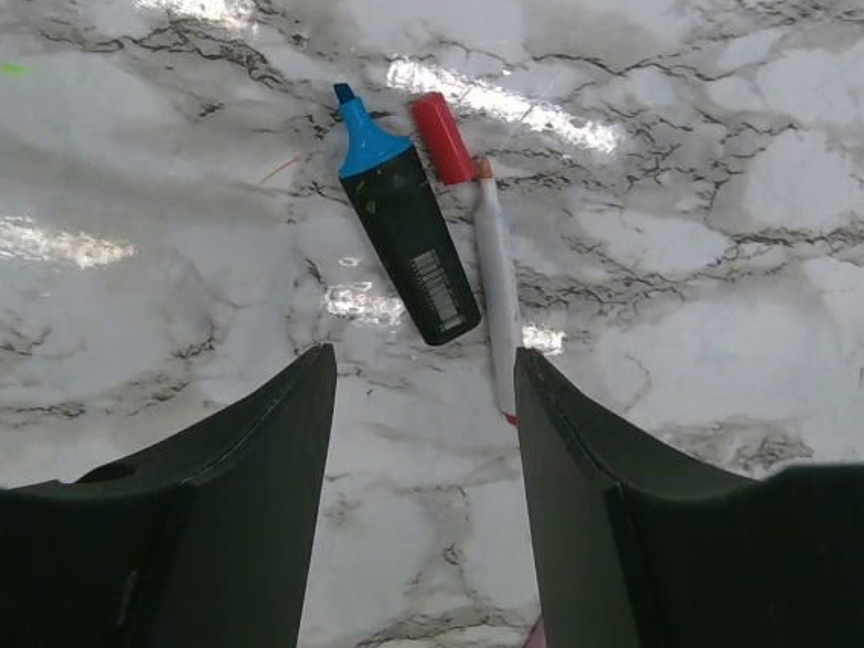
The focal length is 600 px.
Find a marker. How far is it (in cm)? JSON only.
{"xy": [409, 243], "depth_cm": 20.7}
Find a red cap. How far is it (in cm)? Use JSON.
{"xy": [444, 159], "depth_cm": 20.8}
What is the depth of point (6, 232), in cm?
18.7
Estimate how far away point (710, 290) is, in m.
0.267
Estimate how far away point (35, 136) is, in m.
0.180
